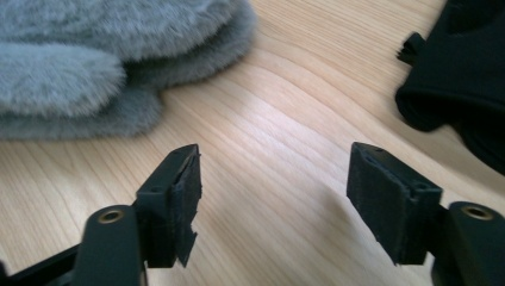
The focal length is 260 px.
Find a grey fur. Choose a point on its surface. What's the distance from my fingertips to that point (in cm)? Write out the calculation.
Where the fingertips would meet: pixel (272, 157), depth ≈ 11.2 cm
Grey fur: pixel (62, 80), depth ≈ 10.4 cm
Ahead = object depth - fingertip depth = 10.4 - 11.2 = -0.8 cm
Right of the fingertips ≈ -8.6 cm
Down from the fingertips ≈ -3.2 cm
Distance = √(ahead² + right² + down²) = √((-0.8)² + (-8.6)² + (-3.2)²) = 9.2 cm
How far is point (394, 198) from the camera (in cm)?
6.9
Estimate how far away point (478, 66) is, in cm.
11.2
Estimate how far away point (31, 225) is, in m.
0.116
